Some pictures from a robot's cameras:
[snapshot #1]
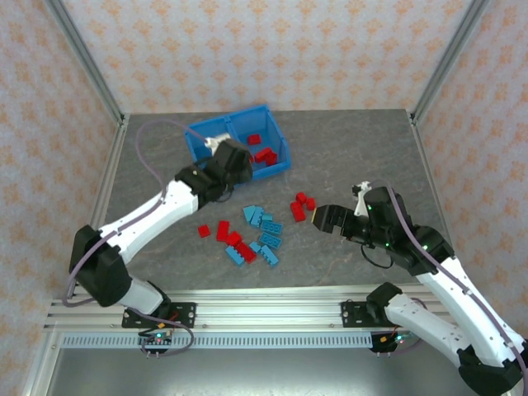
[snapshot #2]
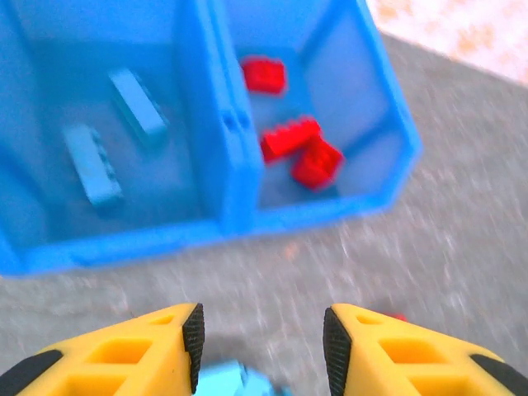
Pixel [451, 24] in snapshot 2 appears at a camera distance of 460 millimeters.
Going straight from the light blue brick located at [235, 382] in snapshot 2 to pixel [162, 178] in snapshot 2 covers 180 millimeters.
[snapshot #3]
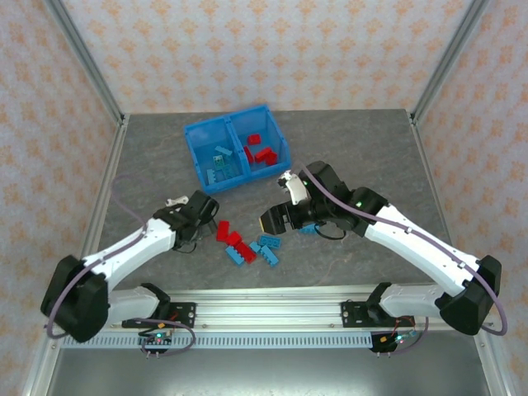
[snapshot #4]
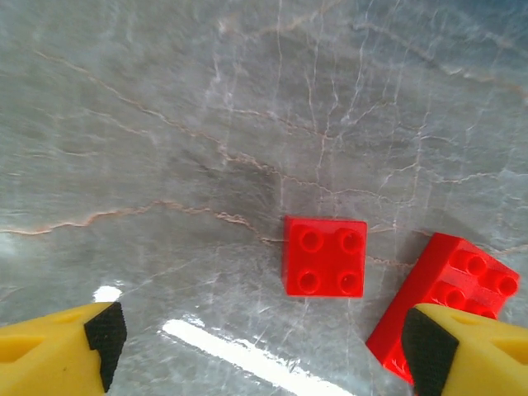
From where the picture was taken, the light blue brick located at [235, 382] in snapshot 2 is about 240 millimeters away.
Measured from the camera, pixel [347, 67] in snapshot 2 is 320 millimeters away.
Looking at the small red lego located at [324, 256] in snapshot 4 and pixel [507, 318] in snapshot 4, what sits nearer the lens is the small red lego located at [324, 256] in snapshot 4.
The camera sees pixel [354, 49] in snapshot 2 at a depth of 308 millimeters.
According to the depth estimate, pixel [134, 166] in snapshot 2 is 294 millimeters from the camera.
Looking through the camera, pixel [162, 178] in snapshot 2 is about 298 millimeters away.
